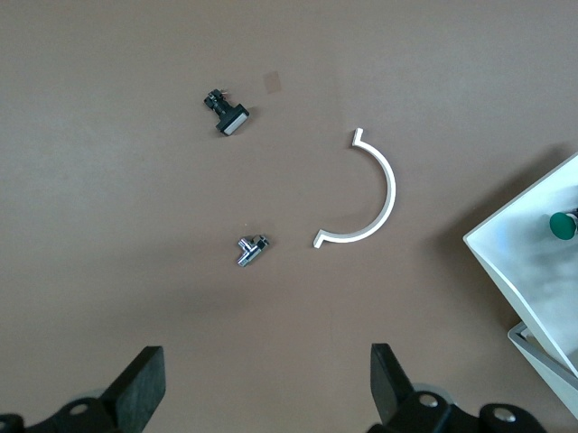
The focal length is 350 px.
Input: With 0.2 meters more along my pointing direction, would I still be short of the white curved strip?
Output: Yes.
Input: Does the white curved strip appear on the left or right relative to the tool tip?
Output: Right.
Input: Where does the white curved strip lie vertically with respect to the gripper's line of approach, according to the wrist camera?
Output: Up by 0.010 meters.
